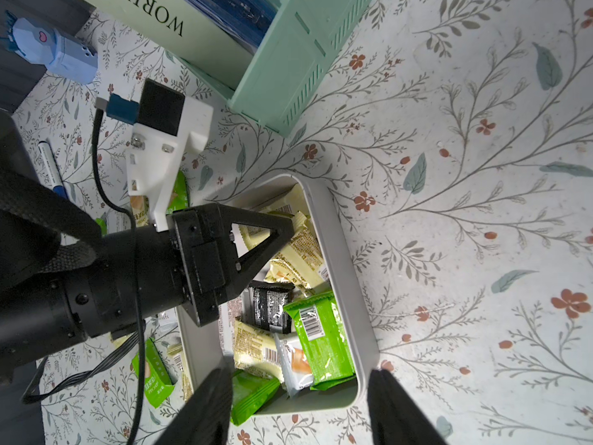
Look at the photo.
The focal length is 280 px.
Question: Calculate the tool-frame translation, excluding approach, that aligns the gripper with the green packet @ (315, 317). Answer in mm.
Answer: You'd move 10 millimetres right and 82 millimetres down.

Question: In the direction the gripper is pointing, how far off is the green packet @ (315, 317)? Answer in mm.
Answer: Approx. 115 millimetres.

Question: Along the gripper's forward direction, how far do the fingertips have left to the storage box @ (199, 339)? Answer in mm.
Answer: 165 millimetres or so.

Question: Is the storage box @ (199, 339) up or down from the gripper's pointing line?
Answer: Move down.

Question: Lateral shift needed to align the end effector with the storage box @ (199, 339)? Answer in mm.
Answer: 117 millimetres left, approximately.

